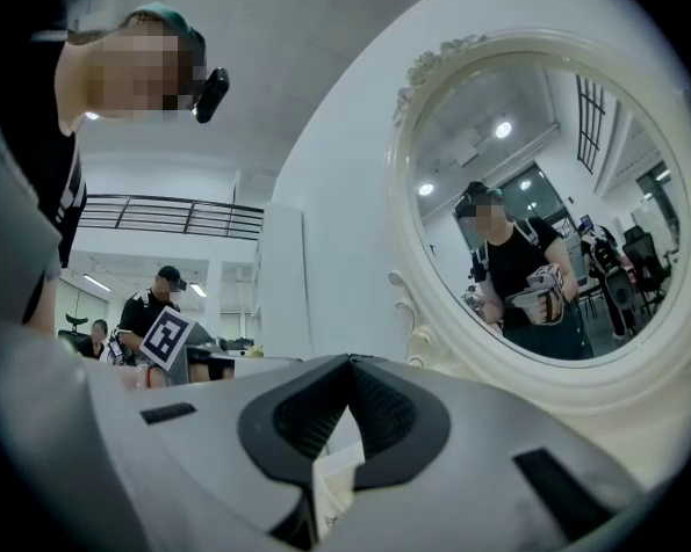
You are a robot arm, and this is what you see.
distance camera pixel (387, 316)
0.459 meters
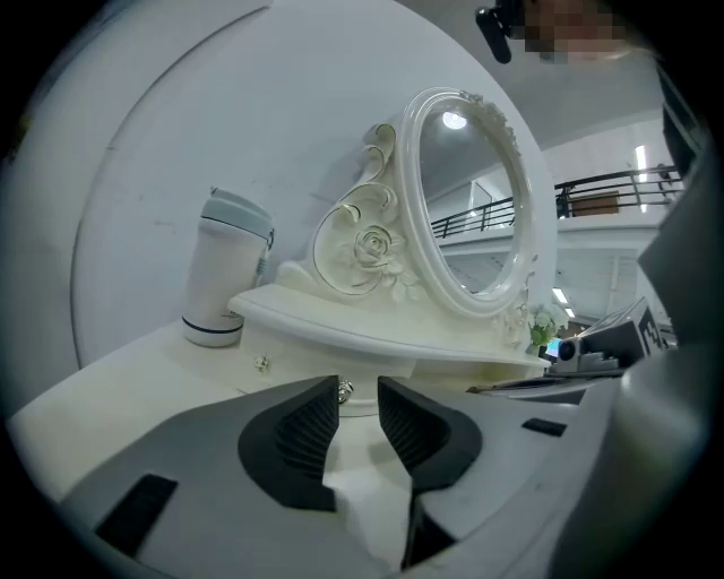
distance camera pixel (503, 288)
0.392 meters
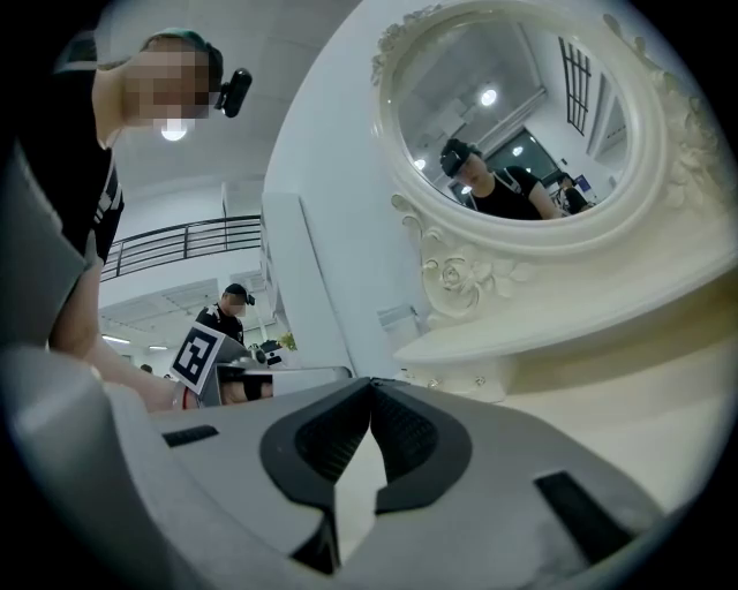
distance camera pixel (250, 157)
3.130 meters
